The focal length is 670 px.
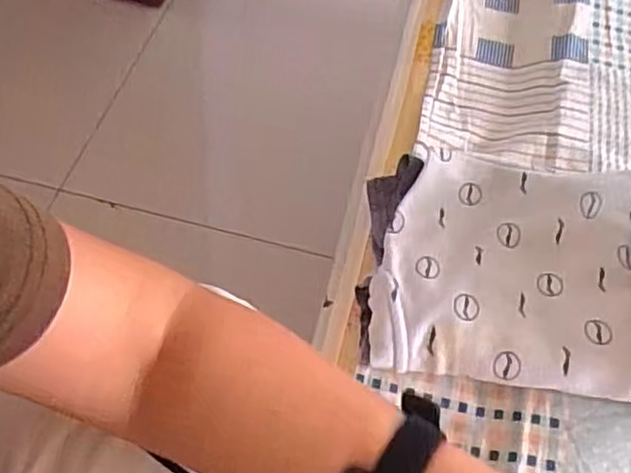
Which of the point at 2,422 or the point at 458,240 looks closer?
the point at 2,422

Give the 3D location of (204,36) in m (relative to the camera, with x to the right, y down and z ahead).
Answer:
(-0.259, -0.468, 1.574)

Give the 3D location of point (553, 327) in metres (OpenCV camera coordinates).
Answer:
(0.158, 0.060, 0.443)

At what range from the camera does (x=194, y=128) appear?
1595 millimetres

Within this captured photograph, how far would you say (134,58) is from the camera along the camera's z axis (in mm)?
1448

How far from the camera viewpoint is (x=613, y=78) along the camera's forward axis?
61.1cm

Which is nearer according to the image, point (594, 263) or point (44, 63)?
point (594, 263)

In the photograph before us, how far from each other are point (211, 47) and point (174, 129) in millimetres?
213

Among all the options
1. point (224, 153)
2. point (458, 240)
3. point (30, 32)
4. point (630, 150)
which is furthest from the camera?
point (224, 153)

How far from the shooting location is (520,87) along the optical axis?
626 millimetres

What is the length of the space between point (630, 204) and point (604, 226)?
2.6cm

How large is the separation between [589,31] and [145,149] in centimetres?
114.7

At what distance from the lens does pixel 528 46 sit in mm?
658

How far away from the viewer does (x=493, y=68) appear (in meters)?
0.645

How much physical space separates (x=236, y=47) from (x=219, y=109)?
0.150 metres

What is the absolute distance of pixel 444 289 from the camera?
0.455 metres

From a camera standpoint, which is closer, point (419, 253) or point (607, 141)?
point (419, 253)

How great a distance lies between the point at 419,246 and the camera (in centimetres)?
48.0

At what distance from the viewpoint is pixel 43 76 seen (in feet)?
4.772

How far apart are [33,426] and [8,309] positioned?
16.2 centimetres

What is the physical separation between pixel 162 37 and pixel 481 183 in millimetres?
1201

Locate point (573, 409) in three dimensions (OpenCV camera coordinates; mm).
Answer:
(173, 116, 445)

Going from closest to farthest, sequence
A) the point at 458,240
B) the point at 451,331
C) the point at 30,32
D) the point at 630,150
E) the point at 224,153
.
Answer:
1. the point at 451,331
2. the point at 458,240
3. the point at 630,150
4. the point at 30,32
5. the point at 224,153
